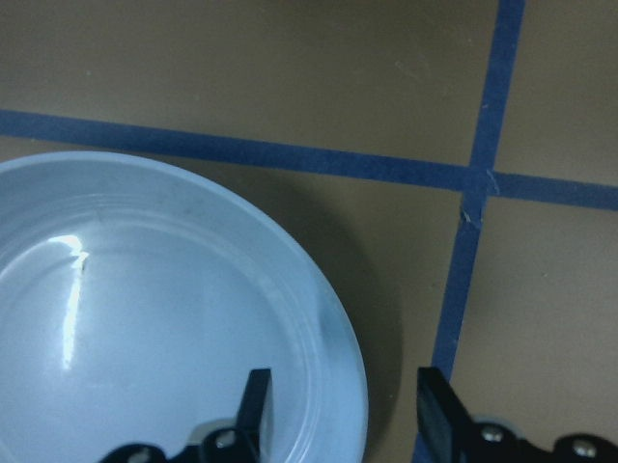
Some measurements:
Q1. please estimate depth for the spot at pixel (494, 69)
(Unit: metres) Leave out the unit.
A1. 0.170

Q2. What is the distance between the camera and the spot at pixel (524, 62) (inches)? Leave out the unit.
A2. 6.7

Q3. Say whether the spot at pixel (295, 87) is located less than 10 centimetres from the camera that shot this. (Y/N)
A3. N

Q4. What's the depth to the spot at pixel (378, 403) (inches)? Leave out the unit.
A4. 7.8

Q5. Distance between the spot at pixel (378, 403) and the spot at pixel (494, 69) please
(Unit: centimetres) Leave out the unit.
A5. 14.6

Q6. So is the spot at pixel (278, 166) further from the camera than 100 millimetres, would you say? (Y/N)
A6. Y

